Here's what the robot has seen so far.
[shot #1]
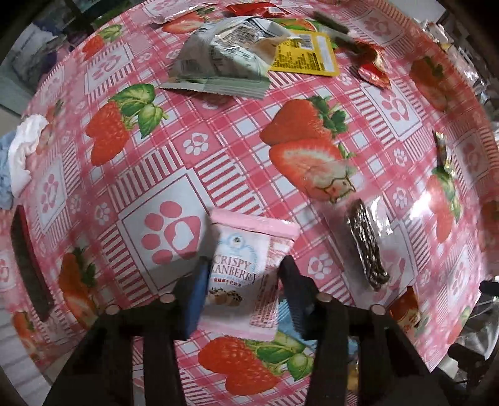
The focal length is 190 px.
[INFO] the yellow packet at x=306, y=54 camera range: 131 millimetres.
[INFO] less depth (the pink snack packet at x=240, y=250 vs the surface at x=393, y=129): The pink snack packet at x=240, y=250.
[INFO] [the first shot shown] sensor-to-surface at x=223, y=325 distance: 102 millimetres.
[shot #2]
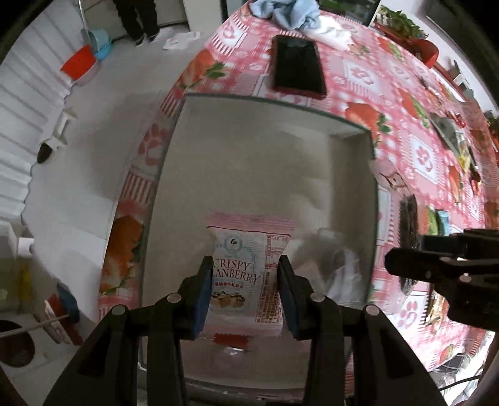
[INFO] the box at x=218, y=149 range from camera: 187 millimetres.
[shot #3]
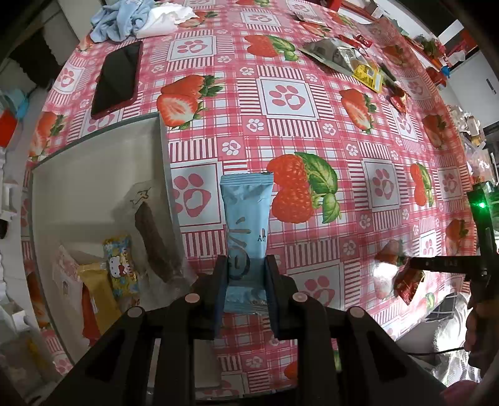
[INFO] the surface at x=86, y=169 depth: 165 millimetres.
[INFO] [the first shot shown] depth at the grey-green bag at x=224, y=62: 98 millimetres.
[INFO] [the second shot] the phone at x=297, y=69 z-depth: 206 millimetres.
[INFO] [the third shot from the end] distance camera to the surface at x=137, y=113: 131 millimetres.
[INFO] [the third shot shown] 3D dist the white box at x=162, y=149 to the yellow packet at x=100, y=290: 149 millimetres.
